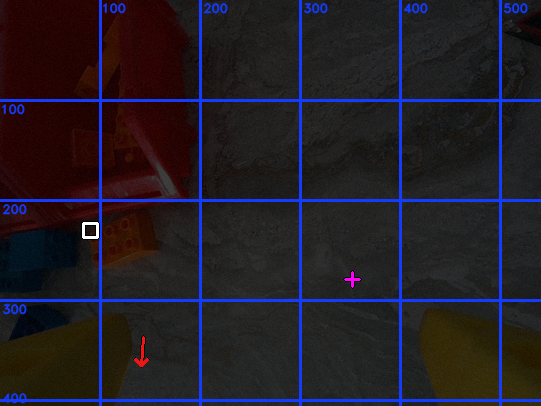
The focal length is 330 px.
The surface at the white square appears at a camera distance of 29.3 centimeters.
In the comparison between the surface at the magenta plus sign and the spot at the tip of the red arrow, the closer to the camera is the surface at the magenta plus sign.
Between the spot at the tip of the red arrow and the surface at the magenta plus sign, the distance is 17.8 centimeters.
